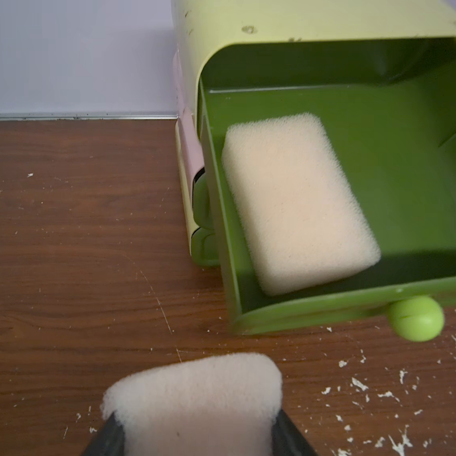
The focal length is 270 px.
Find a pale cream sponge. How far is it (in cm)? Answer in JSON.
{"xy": [310, 240], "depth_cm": 15.9}
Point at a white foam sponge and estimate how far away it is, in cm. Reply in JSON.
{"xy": [196, 411], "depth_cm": 8.9}
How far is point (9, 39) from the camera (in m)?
0.424
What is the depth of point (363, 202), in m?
0.183
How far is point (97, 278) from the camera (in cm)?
32.7
